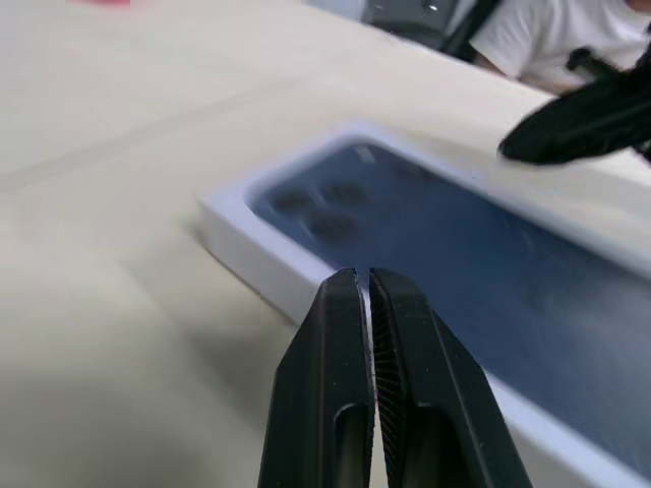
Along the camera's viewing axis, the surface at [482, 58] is 95.4 centimeters out.
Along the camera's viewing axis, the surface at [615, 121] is 16.6 centimeters out.
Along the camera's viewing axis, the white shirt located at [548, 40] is 90.9 centimeters out.
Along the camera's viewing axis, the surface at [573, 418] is 10.1 centimeters out.
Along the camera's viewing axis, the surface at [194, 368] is 13.0 centimeters out.
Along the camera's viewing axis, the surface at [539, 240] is 15.7 centimeters out.
